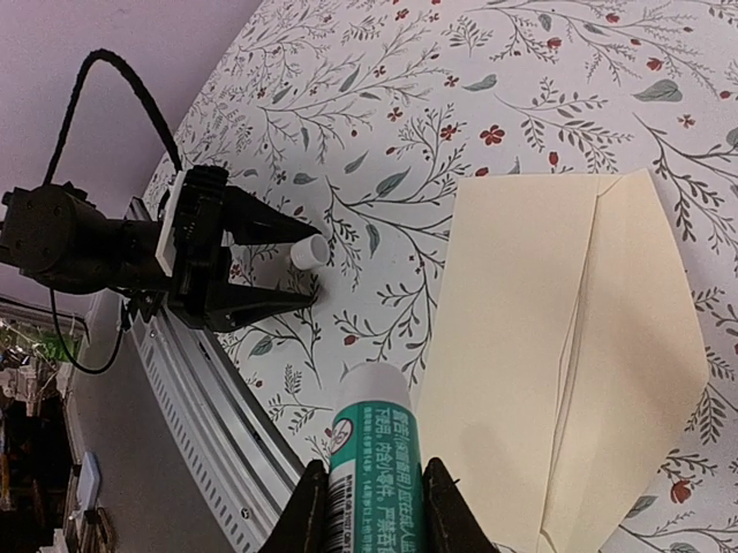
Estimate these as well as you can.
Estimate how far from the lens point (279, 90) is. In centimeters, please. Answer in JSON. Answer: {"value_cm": 42.8}
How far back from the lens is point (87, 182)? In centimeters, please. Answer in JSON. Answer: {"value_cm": 58.0}
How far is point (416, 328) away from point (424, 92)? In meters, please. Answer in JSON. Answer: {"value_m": 0.188}
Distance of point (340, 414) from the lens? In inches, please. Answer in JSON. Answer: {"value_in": 3.8}
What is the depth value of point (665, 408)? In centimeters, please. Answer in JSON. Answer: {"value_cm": 15.2}
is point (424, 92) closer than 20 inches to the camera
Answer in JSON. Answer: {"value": true}
